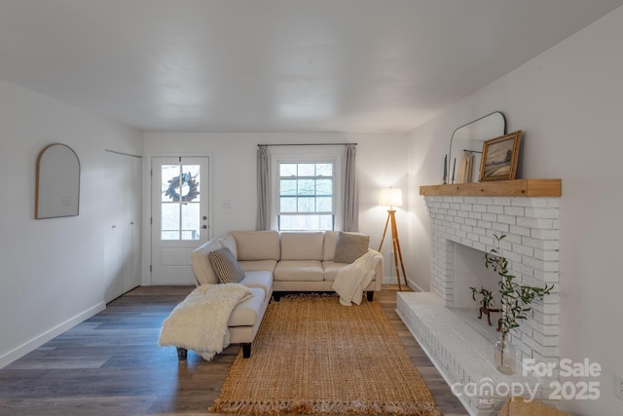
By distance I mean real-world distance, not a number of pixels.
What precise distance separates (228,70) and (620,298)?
9.64 ft

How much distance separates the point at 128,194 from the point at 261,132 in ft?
7.38

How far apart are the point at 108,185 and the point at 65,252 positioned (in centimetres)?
109

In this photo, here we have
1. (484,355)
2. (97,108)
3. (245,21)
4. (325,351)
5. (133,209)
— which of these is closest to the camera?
(245,21)

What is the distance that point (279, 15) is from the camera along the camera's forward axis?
1597 mm

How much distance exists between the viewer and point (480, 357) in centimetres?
214

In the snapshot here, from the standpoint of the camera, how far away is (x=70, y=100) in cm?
312

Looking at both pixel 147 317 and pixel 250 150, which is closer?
pixel 147 317

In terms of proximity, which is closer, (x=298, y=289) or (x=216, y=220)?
(x=298, y=289)

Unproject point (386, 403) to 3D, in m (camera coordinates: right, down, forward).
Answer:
(0.53, 1.37, 2.00)

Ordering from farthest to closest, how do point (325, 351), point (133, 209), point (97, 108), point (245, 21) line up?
1. point (133, 209)
2. point (97, 108)
3. point (325, 351)
4. point (245, 21)

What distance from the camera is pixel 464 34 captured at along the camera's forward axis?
71.0 inches

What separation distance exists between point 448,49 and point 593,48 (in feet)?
2.58

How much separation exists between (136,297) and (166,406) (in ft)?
8.62

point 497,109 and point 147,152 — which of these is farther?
point 147,152

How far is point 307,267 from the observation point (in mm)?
3973

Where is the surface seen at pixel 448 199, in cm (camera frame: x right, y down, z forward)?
(145, -9, 304)

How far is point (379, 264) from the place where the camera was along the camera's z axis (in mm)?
3812

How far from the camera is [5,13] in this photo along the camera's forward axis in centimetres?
160

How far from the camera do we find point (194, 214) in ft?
15.6

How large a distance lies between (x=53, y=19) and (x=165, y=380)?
258 cm

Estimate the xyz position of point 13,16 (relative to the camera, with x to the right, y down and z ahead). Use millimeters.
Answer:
(-1701, -1093, 1629)

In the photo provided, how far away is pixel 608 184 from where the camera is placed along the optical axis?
1.59m
